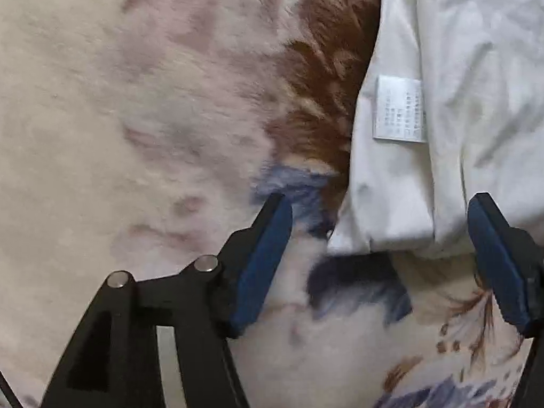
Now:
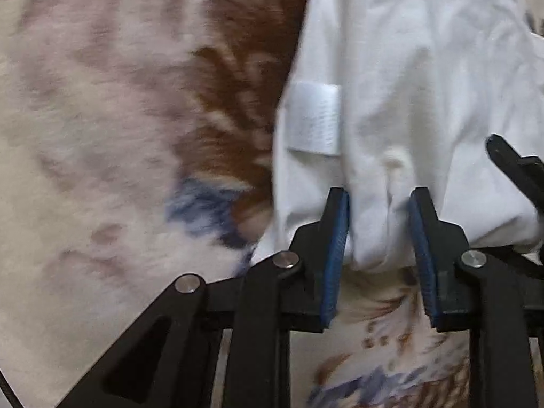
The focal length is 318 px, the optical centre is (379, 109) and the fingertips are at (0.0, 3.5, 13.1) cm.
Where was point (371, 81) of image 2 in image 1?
[447, 73]
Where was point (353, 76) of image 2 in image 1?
[432, 69]
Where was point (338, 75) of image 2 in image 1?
[416, 70]
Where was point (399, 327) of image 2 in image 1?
[472, 332]
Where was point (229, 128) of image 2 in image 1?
[318, 114]
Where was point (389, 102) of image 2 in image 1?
[460, 92]
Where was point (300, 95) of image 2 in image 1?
[385, 88]
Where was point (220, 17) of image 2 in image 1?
[309, 18]
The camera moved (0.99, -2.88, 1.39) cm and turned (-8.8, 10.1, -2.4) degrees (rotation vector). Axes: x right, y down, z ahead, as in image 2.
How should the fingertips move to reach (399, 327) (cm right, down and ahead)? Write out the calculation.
Same point in image 1: (472, 332)
Lens distortion: too large to triangulate
Depth by eye ~ 19.5 cm
Right of the camera ~ 1.5 cm
Down from the camera ~ 16.0 cm
Offset = (right, down, depth) - fingertips = (1.5, 16.0, 19.5) - (0.0, 3.5, 13.1) = (1.5, 12.5, 6.4) cm
Between the fingers? no
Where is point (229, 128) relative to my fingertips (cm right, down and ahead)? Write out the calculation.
Same point in image 1: (318, 114)
Lens distortion: large, but it has little effect on this depth
Without the rotation = (318, 114) rotated by (8.8, -10.1, 2.4) degrees = (257, 60)
Shift in y = 60 - 128 = -68 px
Pixels from centre = 60 - 109 = -49 px
Depth = (focal length * move down - pixels from centre * move ahead) / shift = (318 * (-2.88) - (-49) * 1.39) / (-68) = (-915.84 - (-68.11)) / (-68) = -847.73 / (-68) = 12.5 cm
Right of the camera ~ -6.4 cm
Down from the camera ~ 0.8 cm
Offset = (right, down, depth) - fingertips = (-6.4, 0.8, 12.5) - (0.0, 3.5, 13.1) = (-6.4, -2.7, -0.6) cm
Between the fingers? no
